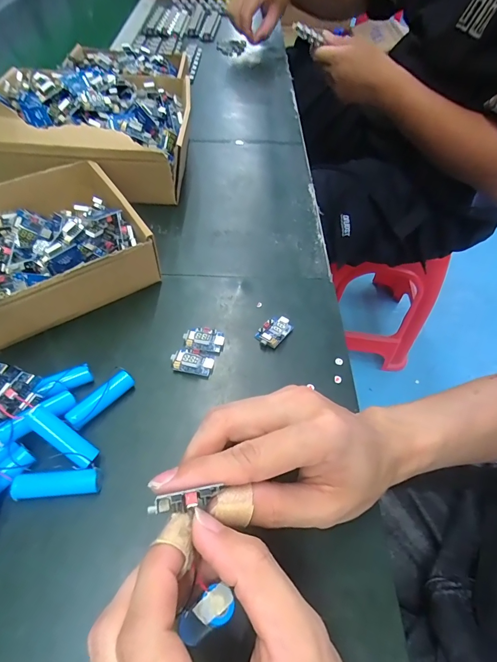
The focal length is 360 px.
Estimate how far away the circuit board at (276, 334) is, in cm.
30.5
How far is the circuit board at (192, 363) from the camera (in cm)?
28.3
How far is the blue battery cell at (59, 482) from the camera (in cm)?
22.4
